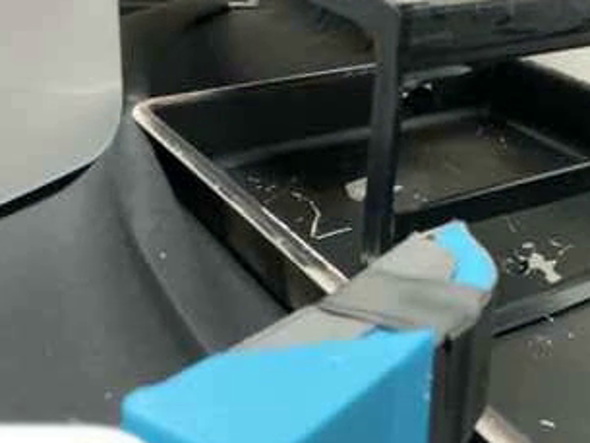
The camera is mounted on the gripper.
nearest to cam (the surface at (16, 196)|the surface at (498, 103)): the surface at (16, 196)
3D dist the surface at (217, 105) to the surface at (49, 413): 23.5 cm
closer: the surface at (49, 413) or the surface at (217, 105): the surface at (49, 413)
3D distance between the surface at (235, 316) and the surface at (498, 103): 32.8 cm
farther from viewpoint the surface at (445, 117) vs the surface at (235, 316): the surface at (445, 117)
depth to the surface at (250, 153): 54.0 cm
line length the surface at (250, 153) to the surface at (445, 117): 16.1 cm
